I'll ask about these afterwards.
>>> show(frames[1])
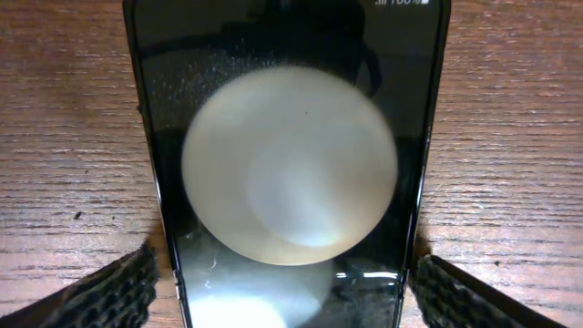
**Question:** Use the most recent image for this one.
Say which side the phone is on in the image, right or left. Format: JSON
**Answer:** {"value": "left"}

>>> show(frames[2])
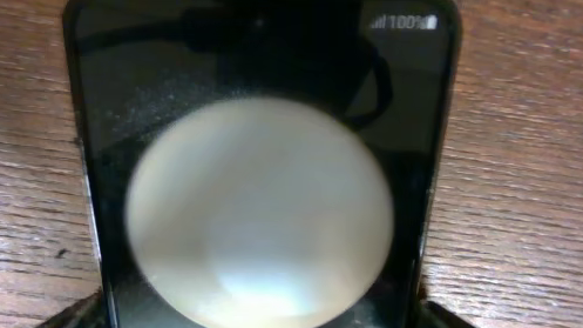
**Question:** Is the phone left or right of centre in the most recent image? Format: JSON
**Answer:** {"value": "left"}

